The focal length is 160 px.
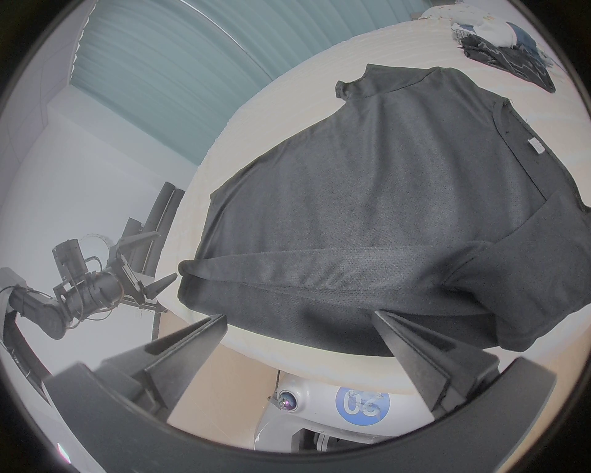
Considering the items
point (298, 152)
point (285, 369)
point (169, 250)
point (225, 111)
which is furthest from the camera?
point (225, 111)

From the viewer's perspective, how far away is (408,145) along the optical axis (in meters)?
0.14

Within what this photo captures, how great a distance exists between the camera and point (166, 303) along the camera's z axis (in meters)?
0.39

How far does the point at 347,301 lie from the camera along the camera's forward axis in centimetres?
11.6

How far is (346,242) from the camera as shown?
0.14 metres

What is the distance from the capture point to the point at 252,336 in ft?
0.53

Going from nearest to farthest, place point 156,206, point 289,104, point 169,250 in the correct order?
point 289,104
point 169,250
point 156,206

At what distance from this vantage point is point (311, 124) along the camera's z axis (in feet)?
0.86

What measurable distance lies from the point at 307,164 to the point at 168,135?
2460 millimetres

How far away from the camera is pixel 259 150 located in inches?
13.83

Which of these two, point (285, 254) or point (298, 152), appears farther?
point (298, 152)

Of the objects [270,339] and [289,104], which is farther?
[289,104]

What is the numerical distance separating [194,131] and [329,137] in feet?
7.20

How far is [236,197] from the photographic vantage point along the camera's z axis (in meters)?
0.31

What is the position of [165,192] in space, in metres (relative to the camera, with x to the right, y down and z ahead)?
(-1.716, -0.587, 1.710)

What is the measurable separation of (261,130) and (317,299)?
0.48m

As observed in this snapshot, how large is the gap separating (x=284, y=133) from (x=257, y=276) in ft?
0.99

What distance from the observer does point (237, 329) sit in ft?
0.59

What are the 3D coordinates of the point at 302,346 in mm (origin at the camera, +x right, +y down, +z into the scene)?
(7, 99, 128)

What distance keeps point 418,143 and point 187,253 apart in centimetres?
51.5

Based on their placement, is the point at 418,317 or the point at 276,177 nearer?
the point at 418,317

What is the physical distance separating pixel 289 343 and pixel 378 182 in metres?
0.18

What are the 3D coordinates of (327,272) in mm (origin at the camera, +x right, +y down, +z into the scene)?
(27, 30, 134)
